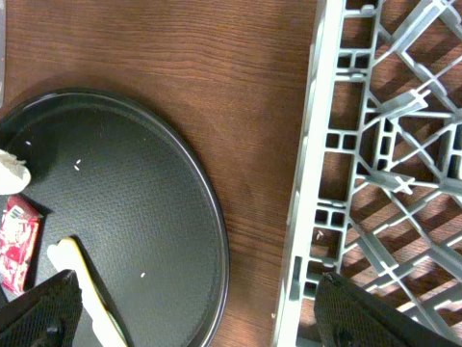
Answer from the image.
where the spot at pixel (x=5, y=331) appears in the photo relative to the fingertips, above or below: Below.
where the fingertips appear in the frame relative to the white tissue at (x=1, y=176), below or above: Below.
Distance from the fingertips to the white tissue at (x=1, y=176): 351 millimeters.
